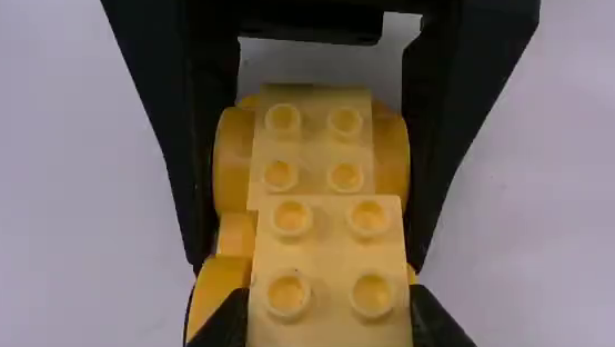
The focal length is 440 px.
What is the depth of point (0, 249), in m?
0.14
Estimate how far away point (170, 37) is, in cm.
9.8
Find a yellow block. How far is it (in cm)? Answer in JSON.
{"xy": [329, 330], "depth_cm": 8.2}
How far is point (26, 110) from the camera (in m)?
0.16
